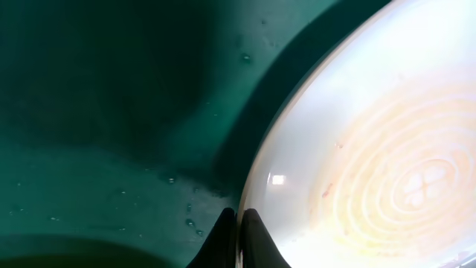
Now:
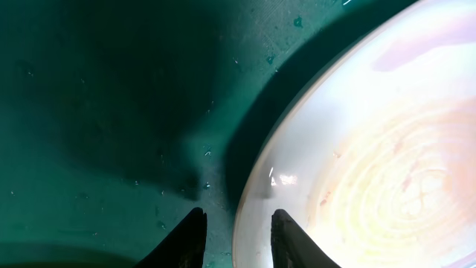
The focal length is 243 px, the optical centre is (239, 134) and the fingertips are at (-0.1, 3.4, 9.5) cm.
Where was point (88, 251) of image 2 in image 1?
[115, 246]
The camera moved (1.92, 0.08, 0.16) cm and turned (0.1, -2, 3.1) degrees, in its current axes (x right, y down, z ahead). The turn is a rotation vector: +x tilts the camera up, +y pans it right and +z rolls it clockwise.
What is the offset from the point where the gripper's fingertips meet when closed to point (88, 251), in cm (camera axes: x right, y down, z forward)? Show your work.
Match in image 1: (115, 246)
Lens distortion: small
With the camera's turn undone = (115, 246) rotated by (-0.1, 2, -3.1) degrees = (132, 251)
Disparity in x = 132 - 88 = 44 px
Pixels from centre = 132 - 239 = -107 px
Depth = (focal length * move right - pixels from centre * move ahead) / disparity = (243 * 1.92 - (-107) * 0.16) / 44 = (466.56 - (-17.12)) / 44 = 483.68 / 44 = 11.0 cm
Right of the camera = (x - centre x) * depth / focal length = (88 - 239) * 11.0 / 243 = -6.8 cm
Down from the camera = (y - centre y) * depth / focal length = (251 - 134) * 11.0 / 243 = 5.3 cm
From the fingertips = (right, down, depth) - fingertips = (-6.8, 5.3, 11.0) - (-0.1, 3.4, 9.5) = (-6.7, 1.9, 1.5) cm
Between the fingers? no
